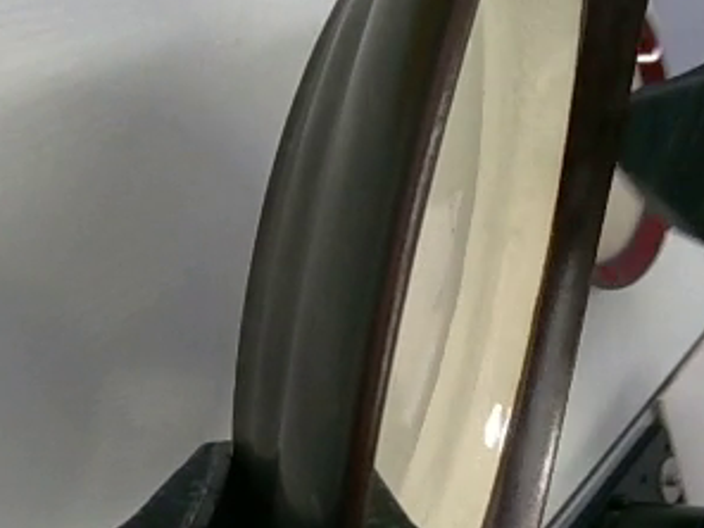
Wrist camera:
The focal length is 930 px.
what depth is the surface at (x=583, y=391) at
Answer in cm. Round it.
The surface at (x=583, y=391) is at a depth of 55 cm.

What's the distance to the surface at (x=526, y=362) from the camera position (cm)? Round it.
From where the picture was taken, the surface at (x=526, y=362) is about 25 cm away.

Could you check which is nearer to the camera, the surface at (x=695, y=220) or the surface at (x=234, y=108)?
Of the two, the surface at (x=695, y=220) and the surface at (x=234, y=108), the one nearest the camera is the surface at (x=695, y=220).

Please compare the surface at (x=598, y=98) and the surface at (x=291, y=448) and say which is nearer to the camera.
Of the two, the surface at (x=598, y=98) and the surface at (x=291, y=448), the one nearest the camera is the surface at (x=291, y=448).

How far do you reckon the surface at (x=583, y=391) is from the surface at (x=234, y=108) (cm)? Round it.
Taking depth into account, the surface at (x=583, y=391) and the surface at (x=234, y=108) are 29 cm apart.

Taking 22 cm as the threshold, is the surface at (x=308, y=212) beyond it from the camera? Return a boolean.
false

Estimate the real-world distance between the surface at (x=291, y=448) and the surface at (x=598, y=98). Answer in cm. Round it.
Between the surface at (x=291, y=448) and the surface at (x=598, y=98), the distance is 17 cm.

